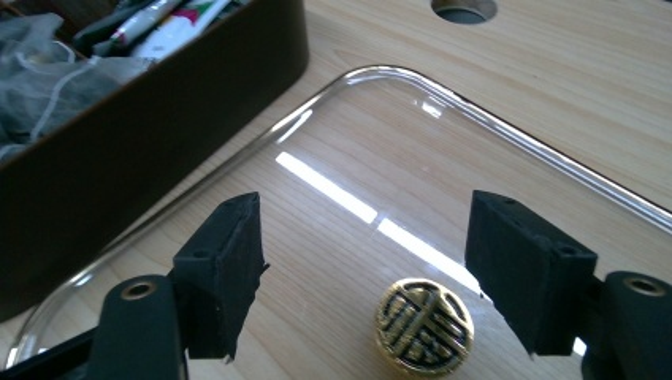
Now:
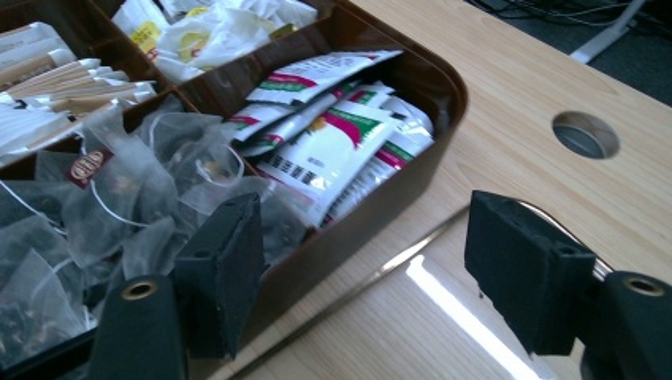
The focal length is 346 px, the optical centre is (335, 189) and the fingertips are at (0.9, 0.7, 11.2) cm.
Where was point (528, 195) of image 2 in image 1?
[404, 64]
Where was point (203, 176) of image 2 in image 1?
[27, 67]
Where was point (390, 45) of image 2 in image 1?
out of view
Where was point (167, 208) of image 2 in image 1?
out of view
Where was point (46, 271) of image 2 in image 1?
out of view
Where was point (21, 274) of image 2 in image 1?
out of view
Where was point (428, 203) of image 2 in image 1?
[302, 87]
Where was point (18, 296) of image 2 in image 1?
out of view
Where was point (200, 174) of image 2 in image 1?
[24, 66]
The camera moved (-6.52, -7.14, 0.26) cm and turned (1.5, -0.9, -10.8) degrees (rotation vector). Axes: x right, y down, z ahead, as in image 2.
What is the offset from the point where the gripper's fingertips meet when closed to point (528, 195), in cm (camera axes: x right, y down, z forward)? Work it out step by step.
Same point in image 1: (404, 64)
Lens distortion: small
Corrected for the turn = (404, 64) rotated by (-1.5, 0.9, 10.8) degrees = (430, 89)
Disparity in y = 89 − 195 = -106 px
Pixels from centre = 89 − 189 = -100 px
Depth = (focal length × move down − pixels from centre × move ahead) / disparity = (346 × (-7.14) − (-100) × 0.26) / (-106) = (-2470.44 − (-26)) / (-106) = -2444.44 / (-106) = 23.1 cm
Right of the camera ≈ 13.1 cm
Down from the camera ≈ 0.4 cm
Offset = (right, down, depth) − fingertips = (13.1, 0.4, 23.1) − (0.9, 0.7, 11.2) = (12.2, -0.3, 11.9) cm
Is that point where the fingertips would close? no
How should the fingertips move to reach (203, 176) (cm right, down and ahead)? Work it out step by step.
Same point in image 1: (27, 67)
Lens distortion: small
Corrected for the turn = (27, 67) rotated by (-1.5, 0.9, 10.8) degrees = (66, 25)
Disparity in y = 25 − 176 = -151 px
Pixels from centre = 25 − 189 = -164 px
Depth = (focal length × move down − pixels from centre × move ahead) / disparity = (346 × (-7.14) − (-164) × 0.26) / (-151) = (-2470.44 − (-42.64)) / (-151) = -2427.8 / (-151) = 16.1 cm
Right of the camera = (x − centre x) × depth / focal length = (203 − 335) × 16.1 / 346 = -6.1 cm
Down from the camera = (y − centre y) × depth / focal length = (176 − 189) × 16.1 / 346 = -0.6 cm
Offset = (right, down, depth) − fingertips = (-6.1, -0.6, 16.1) − (0.9, 0.7, 11.2) = (-7.0, -1.3, 4.9) cm
Is that point where the fingertips would close? no
